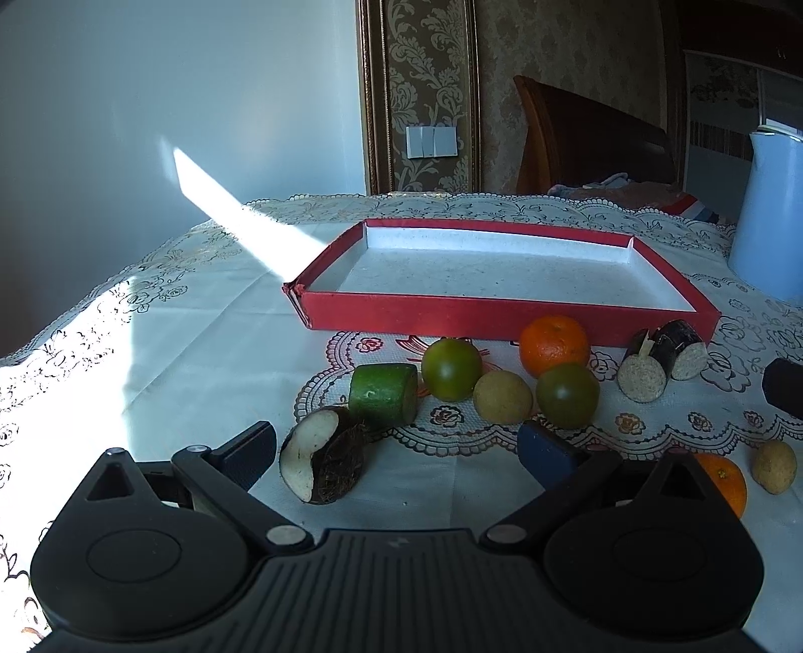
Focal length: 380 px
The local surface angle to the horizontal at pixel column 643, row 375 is 89 degrees.
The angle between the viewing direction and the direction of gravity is 59 degrees.
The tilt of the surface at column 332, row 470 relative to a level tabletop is 83 degrees.
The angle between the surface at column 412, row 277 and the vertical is 89 degrees.
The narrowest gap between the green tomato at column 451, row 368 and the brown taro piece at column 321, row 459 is 54 mm.
